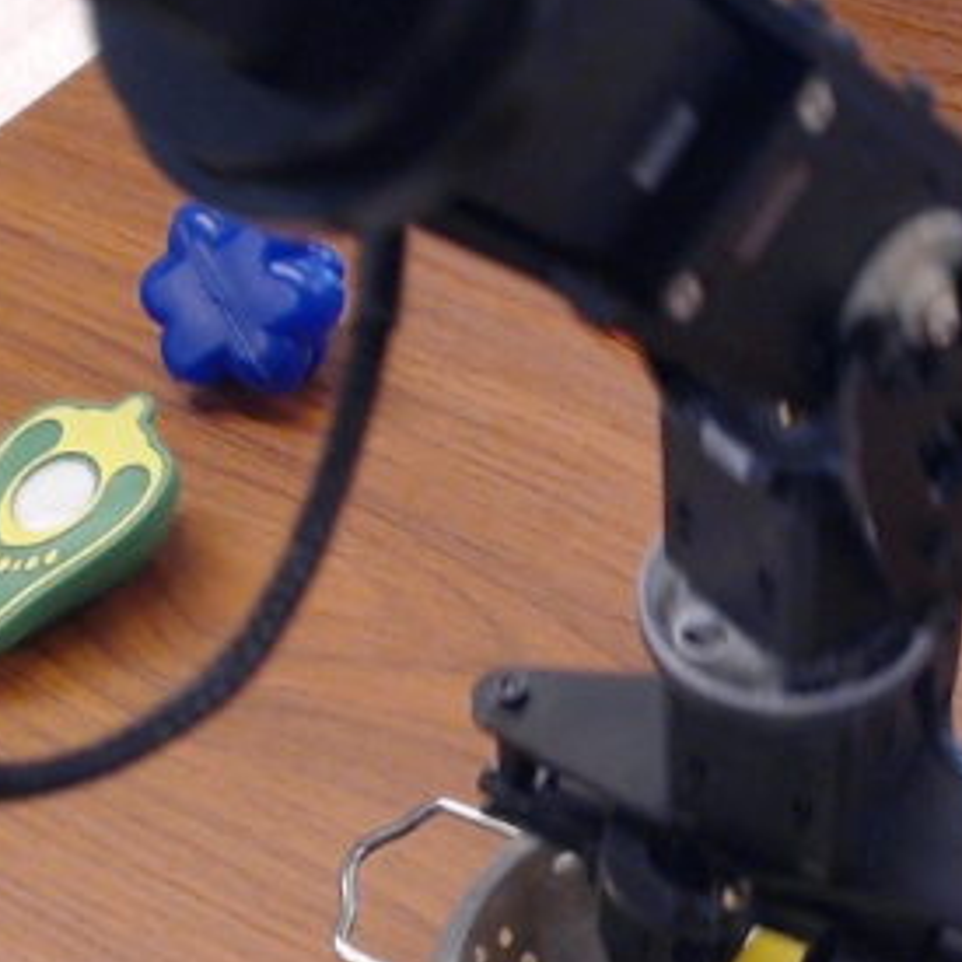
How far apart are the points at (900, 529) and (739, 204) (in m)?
0.058
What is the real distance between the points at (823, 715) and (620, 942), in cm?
8.1
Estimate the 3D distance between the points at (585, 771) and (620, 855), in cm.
1.6
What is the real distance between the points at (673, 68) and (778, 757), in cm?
11.9
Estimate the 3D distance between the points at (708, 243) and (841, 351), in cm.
2.6
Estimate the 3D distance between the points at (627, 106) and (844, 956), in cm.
16.1
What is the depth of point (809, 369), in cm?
22.2
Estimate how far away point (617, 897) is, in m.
0.323
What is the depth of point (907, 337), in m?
0.225
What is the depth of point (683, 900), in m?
0.327
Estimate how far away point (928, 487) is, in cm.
24.5
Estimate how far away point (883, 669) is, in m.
0.271
